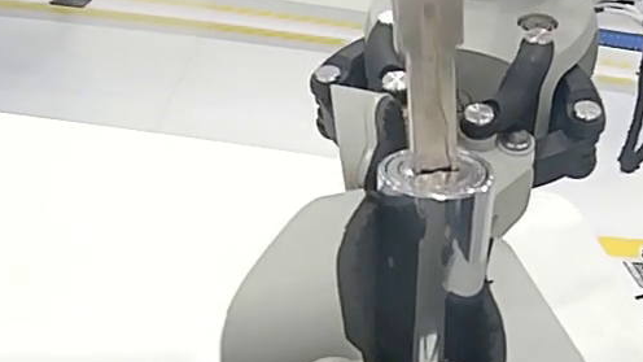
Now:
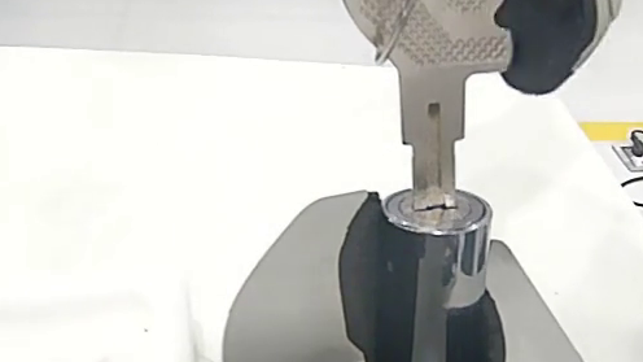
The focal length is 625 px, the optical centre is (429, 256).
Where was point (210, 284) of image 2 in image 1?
hidden
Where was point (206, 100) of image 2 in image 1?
[257, 187]
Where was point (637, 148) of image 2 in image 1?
out of view
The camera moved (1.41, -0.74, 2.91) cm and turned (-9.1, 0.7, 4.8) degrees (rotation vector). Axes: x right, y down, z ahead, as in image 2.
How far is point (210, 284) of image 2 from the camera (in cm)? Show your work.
In image 1: hidden, so can't triangulate
Estimated depth ≈ 35.5 cm
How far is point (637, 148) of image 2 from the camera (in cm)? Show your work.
In image 1: out of view, so can't triangulate
Estimated depth ≈ 171.9 cm
